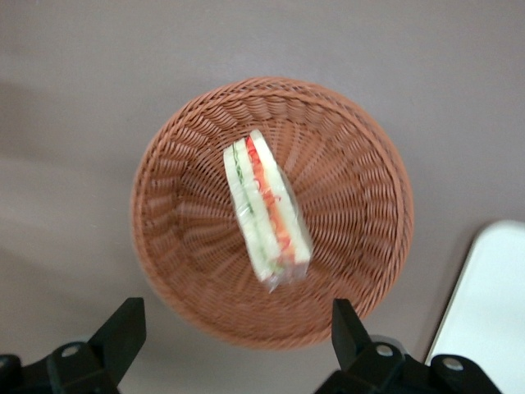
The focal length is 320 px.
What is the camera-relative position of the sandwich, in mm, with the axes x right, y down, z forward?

(1, 8, 279)

